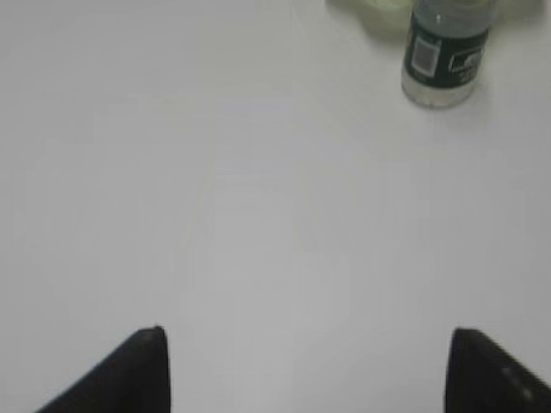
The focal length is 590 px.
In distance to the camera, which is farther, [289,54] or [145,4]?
[145,4]

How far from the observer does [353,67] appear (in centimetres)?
50.5

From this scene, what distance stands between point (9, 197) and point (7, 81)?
0.408 feet

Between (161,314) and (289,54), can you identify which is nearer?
(161,314)

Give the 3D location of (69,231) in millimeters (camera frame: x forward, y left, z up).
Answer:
(434, 148, -18)

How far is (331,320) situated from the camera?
0.384 meters

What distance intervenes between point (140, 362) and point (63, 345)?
0.314 m

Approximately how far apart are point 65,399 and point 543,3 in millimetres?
562

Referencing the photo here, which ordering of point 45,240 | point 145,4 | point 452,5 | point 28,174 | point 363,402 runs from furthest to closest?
1. point 145,4
2. point 28,174
3. point 45,240
4. point 452,5
5. point 363,402

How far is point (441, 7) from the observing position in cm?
39.7

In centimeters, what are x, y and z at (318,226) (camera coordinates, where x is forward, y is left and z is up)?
(42.2, -3.1, -1.4)

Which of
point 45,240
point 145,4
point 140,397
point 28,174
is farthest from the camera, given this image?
point 145,4

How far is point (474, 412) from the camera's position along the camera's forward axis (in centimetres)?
10.1

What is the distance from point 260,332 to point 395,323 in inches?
3.44

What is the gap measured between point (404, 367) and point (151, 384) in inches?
11.21

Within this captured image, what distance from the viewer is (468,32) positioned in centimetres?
40.6

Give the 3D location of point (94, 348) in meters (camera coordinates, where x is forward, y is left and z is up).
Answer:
(0.386, 0.116, -0.091)

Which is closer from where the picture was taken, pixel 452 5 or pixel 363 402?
pixel 363 402

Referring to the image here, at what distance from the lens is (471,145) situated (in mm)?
452

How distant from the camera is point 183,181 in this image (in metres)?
0.451

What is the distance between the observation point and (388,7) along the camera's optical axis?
493 millimetres

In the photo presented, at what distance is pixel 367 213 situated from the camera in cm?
42.5

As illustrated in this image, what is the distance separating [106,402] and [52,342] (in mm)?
329
